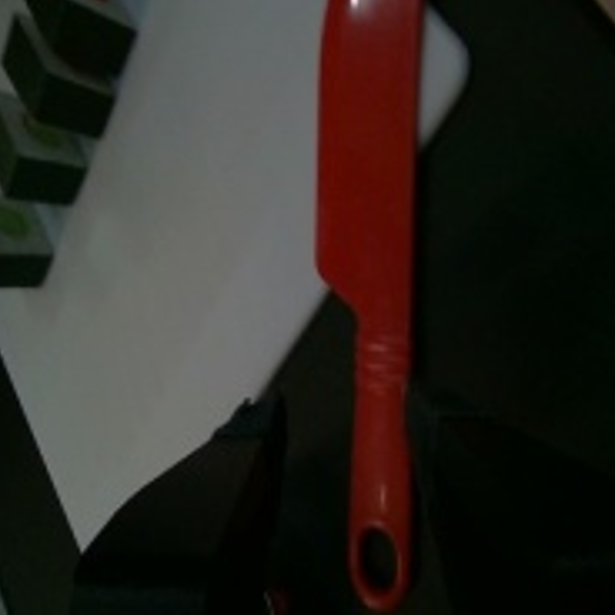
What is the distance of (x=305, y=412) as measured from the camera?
0.664ft

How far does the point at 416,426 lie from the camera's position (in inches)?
5.06

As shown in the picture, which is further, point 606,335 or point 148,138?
point 148,138

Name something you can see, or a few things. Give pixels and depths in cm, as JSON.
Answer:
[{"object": "red knife", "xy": [362, 155], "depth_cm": 18.1}]

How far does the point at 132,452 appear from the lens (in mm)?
259

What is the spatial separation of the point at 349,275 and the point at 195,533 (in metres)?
0.115

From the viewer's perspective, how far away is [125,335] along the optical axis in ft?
0.853

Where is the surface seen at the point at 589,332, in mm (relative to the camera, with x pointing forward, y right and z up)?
(147, 81, -5)

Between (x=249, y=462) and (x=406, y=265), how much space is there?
0.091 m

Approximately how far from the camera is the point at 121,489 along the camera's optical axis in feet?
0.867

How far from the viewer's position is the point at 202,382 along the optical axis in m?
0.231

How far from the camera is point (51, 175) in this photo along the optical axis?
0.863 ft

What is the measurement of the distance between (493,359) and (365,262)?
4.8 cm

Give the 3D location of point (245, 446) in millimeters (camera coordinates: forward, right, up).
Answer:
(107, -13, -21)

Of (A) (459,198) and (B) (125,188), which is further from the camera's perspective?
(B) (125,188)

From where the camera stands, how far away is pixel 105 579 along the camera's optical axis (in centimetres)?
7.1

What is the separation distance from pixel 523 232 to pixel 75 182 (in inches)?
8.64

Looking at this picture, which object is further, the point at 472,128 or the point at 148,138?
the point at 148,138
